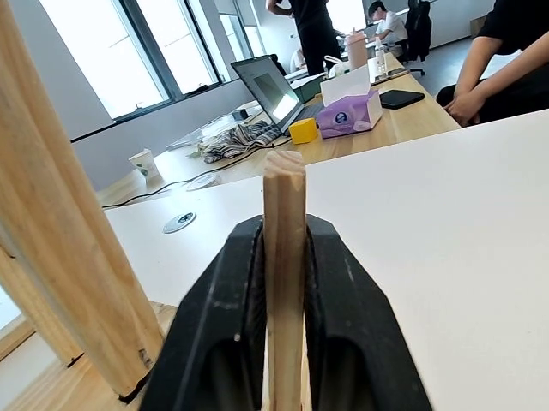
Prompt: What distance is the spot at (198, 198) from the camera at?
Response: Approx. 0.475m.

Prompt: What distance is the short wooden bar @ (285, 223) from the camera at?
Response: Approx. 0.076m.

Prompt: What distance is the spot at (371, 133) from the camera at?
Response: Approx. 0.531m.

Prompt: What distance is the spot at (50, 321) from the camera at?
Response: Approx. 0.208m.

Prompt: What distance is the spot at (69, 360) from the camera at?
Response: Approx. 0.221m.

Prompt: What distance is the spot at (25, 393) from the camera at?
Response: Approx. 0.213m.

Prompt: From this vantage point, how far off is the spot at (276, 384)?
Response: Approx. 0.098m.

Prompt: What's the camera depth reading for the spot at (325, 163)?
Response: Approx. 0.408m.

